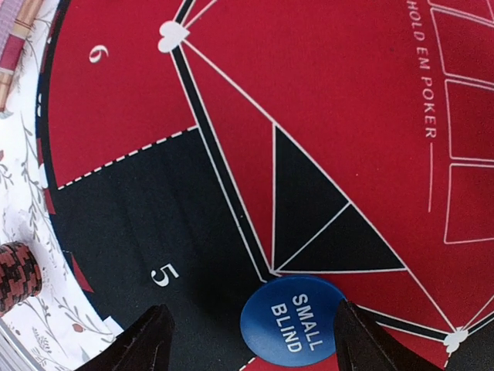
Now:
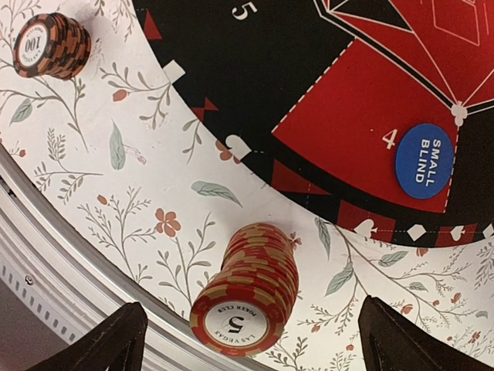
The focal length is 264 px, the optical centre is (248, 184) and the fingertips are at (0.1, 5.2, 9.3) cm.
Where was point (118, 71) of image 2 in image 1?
[69, 306]
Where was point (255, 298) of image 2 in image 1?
out of view
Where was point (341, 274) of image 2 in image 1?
out of view
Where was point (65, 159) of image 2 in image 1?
[53, 355]
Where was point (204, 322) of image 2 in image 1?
out of view
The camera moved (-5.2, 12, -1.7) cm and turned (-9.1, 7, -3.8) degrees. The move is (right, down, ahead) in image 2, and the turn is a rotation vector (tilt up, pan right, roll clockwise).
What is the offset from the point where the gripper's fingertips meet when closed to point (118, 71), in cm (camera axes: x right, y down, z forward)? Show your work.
In image 1: (69, 306)
Lens distortion: too large to triangulate
Depth ≈ 14.1 cm
Right of the camera ≈ -8.1 cm
Down from the camera ≈ -7.0 cm
Offset = (right, down, depth) - fingertips = (-8.1, -7.0, 14.1) - (0.1, 5.2, 9.3) = (-8.2, -12.2, 4.8) cm
If I closed now, would that point be between the fingertips? no
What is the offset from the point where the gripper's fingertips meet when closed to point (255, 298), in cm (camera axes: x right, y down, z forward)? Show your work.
In image 1: out of view, so can't triangulate
Depth ≈ 9.5 cm
Right of the camera ≈ 0.3 cm
Down from the camera ≈ 4.4 cm
Offset = (right, down, depth) - fingertips = (0.3, 4.4, 9.5) - (0.1, 5.2, 9.3) = (0.2, -0.8, 0.2) cm
If I closed now, would that point be between the fingertips? maybe
